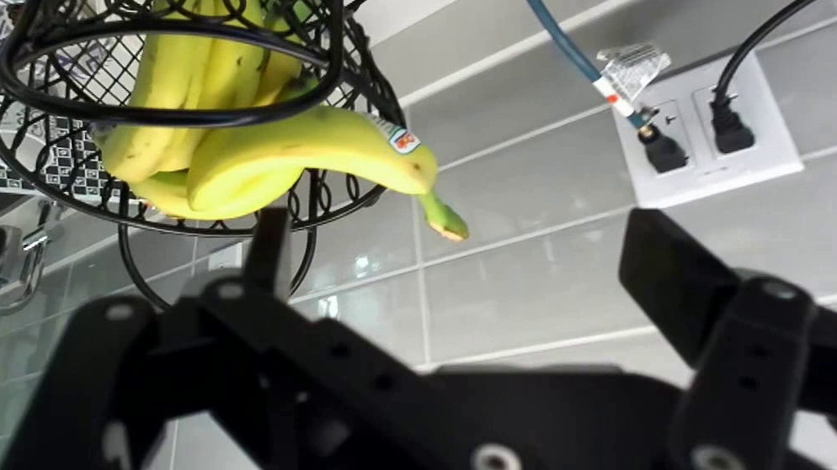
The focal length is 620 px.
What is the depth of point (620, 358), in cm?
48.8
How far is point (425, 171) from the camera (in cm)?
35.1
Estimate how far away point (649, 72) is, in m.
0.463
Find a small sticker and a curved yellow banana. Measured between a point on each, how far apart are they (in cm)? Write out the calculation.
Small sticker: pixel (402, 139), depth ≈ 34.2 cm
Curved yellow banana: pixel (162, 189), depth ≈ 43.0 cm
Difference across the image ≈ 16.1 cm
Depth difference = 43.0 - 34.2 = 8.8 cm
Distance = √(difference across the image² + depth difference²) = √(16.1² + 8.8²) = 18.3 cm
